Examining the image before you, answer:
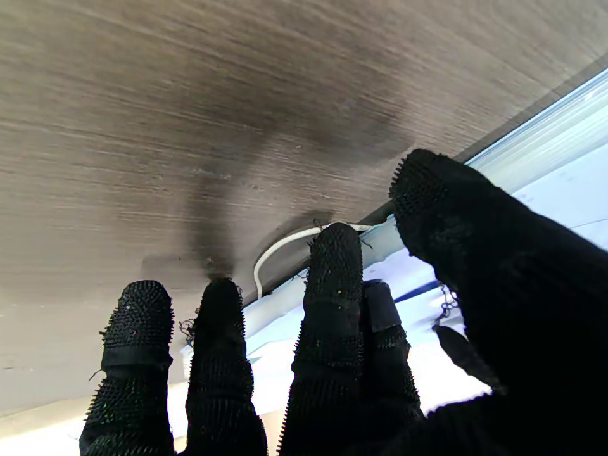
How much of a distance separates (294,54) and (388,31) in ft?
0.060

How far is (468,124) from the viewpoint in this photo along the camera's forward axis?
0.312 ft

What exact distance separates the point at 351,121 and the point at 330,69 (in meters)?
0.017

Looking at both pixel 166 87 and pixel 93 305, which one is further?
pixel 93 305

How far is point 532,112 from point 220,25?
8.9 cm

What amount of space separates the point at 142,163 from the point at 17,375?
253 mm

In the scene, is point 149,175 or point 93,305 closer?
point 149,175

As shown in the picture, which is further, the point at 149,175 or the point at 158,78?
the point at 149,175

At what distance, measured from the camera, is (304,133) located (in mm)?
85

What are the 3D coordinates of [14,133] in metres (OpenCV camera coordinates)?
(-0.057, -0.018, 0.066)

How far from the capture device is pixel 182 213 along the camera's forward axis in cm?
10.4

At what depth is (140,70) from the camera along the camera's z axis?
6.1 cm

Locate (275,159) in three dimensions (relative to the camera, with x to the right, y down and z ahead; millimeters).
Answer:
(-7, -18, 91)

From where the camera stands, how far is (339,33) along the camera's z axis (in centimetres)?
6.3

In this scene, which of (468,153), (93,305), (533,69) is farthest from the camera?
(93,305)

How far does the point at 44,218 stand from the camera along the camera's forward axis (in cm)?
9.1

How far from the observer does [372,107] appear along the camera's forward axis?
8.2 centimetres

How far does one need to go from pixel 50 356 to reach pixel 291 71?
0.233m

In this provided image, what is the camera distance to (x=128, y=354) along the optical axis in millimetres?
106

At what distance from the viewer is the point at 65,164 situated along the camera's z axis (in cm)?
7.6

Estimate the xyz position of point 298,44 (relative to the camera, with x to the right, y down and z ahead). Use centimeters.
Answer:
(-0.1, -3.4, 6.3)

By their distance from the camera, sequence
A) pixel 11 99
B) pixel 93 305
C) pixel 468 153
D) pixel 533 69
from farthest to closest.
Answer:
pixel 93 305
pixel 468 153
pixel 533 69
pixel 11 99

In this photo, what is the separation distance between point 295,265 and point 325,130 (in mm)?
87
